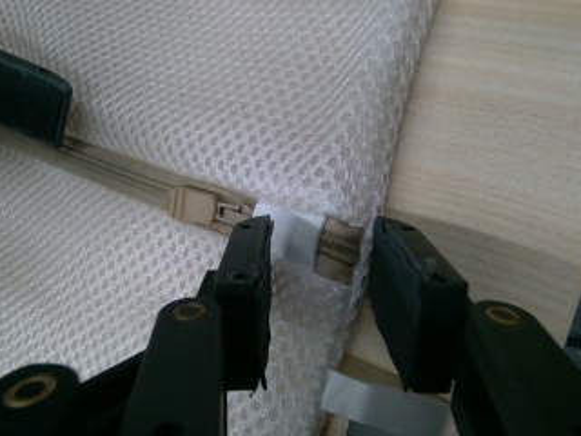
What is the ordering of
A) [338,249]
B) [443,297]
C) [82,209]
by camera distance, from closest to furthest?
1. [443,297]
2. [338,249]
3. [82,209]

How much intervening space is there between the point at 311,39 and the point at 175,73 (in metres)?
0.049

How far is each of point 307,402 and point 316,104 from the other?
84mm

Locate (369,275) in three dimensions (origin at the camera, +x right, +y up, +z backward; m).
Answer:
(0.019, -0.014, -0.095)

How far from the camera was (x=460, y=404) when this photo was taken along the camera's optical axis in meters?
0.070

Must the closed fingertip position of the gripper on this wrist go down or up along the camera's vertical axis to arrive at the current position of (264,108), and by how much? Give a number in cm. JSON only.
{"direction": "up", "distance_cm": 4.3}

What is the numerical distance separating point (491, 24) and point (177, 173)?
0.107m

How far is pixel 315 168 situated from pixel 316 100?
2.5 centimetres

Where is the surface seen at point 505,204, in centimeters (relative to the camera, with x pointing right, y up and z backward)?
(5.8, 0.4, -10.6)

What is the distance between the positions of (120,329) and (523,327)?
0.361 ft

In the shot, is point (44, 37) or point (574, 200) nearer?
point (574, 200)

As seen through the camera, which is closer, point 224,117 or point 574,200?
point 574,200

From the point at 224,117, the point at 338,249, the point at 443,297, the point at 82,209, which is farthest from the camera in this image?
the point at 82,209

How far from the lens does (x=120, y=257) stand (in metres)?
0.137

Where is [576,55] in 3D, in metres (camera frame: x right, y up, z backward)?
(0.076, 0.043, -0.106)

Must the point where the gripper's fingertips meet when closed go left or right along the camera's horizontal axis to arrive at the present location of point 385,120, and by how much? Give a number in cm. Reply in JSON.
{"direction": "right", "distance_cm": 2.0}

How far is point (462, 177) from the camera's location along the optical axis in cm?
11.1

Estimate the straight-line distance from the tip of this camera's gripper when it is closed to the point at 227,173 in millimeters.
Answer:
35

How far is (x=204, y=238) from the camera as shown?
115mm

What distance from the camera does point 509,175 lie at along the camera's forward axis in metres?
0.107

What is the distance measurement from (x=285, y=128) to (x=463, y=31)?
5.9cm

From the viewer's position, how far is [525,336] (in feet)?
0.204

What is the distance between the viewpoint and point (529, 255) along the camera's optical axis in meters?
0.103

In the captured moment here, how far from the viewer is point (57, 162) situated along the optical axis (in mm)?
153

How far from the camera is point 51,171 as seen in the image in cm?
15.4

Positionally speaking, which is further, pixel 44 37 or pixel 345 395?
pixel 44 37

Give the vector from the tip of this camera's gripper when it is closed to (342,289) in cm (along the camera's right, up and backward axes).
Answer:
(0.6, -0.9, 1.5)
